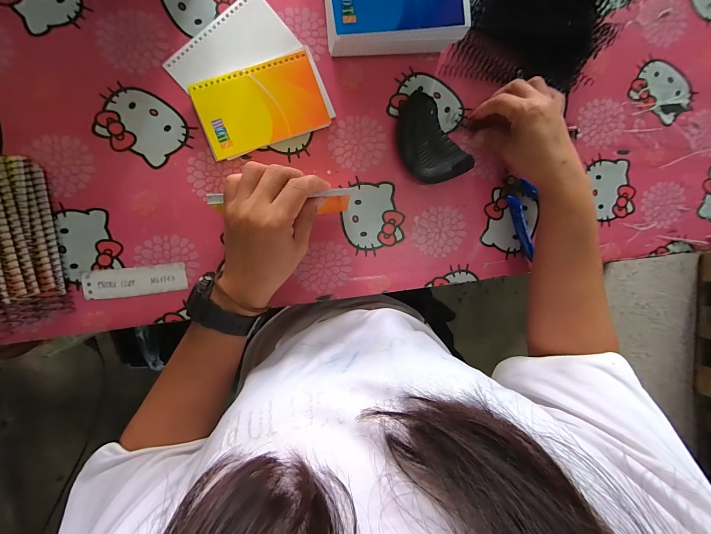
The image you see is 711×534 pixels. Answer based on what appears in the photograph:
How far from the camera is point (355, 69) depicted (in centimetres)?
35.4

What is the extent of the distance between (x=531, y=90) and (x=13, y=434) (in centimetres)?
186.3

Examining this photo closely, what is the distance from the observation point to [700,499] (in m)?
0.17

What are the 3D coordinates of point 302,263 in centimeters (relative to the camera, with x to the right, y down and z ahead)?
(-6.3, -0.5, 36.5)

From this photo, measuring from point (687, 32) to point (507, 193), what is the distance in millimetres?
325

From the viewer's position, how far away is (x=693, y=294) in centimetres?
141.9

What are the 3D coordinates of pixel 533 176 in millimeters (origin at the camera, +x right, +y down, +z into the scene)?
(188, -95, 323)

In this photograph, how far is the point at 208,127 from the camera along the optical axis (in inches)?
12.91

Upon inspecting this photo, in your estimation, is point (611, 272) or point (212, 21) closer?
point (212, 21)

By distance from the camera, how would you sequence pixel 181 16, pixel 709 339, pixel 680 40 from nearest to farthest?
pixel 181 16 < pixel 680 40 < pixel 709 339

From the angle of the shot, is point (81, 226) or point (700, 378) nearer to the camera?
point (81, 226)

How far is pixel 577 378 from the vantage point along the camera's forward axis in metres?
0.28

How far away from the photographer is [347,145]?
1.178 feet

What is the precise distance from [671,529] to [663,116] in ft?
1.59

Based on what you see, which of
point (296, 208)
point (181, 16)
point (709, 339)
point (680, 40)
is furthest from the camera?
point (709, 339)

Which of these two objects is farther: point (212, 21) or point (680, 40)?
point (680, 40)

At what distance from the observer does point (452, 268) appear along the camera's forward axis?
389 millimetres

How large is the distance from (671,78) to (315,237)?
0.51 m

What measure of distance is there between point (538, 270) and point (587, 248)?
53 mm

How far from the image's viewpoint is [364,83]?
1.171 ft

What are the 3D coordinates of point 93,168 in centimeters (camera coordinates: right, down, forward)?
(-28.1, -10.6, 32.8)

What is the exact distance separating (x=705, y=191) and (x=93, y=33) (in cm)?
77.6

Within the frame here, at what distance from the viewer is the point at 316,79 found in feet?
1.11
